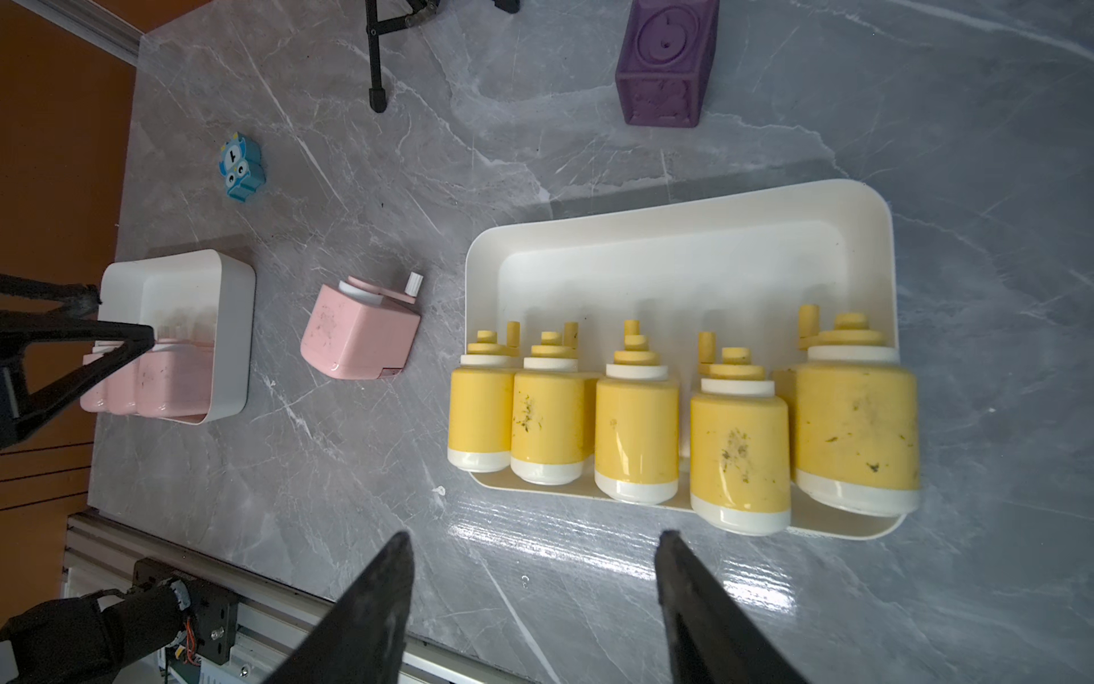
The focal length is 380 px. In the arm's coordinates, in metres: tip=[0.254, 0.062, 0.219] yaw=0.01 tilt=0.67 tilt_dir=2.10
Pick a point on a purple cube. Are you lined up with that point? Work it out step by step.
Purple cube: pixel (665, 65)
Spot straight below the gripper: (620, 459)
Error right in the picture ≈ 0.028 m
Error up in the picture ≈ 0.230 m
Picture right, in the arm's axes = (cos(yaw), sin(yaw)) = (cos(0.01), sin(0.01)) = (1.000, 0.010)
Picture up, in the arm's axes = (-sin(yaw), cos(yaw)) = (-0.010, 1.000)
Move = error right × picture right + error up × picture up = 0.028 × (1.000, 0.010) + 0.230 × (-0.010, 1.000) = (0.026, 0.230) m
New position = tip + move = (0.254, 0.062) + (0.026, 0.230) = (0.280, 0.292) m
Distance to move = √(0.026² + 0.230²) = 0.231 m
Lined up (within 0.02 m)? 0.231 ≥ 0.02, so no
